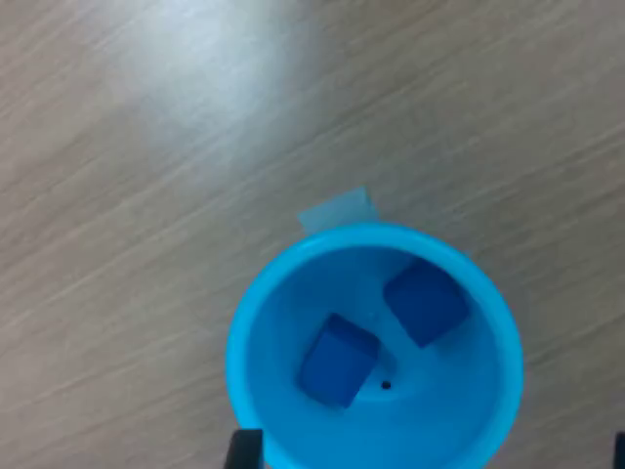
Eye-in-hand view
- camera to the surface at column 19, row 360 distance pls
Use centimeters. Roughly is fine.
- 30 cm
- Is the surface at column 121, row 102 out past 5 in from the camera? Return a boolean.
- true
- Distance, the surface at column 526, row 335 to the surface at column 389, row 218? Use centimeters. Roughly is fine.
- 8 cm
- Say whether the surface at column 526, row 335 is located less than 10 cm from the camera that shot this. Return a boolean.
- false
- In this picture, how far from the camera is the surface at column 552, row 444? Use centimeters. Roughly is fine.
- 27 cm
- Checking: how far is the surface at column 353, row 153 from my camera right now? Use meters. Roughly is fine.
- 0.26 m
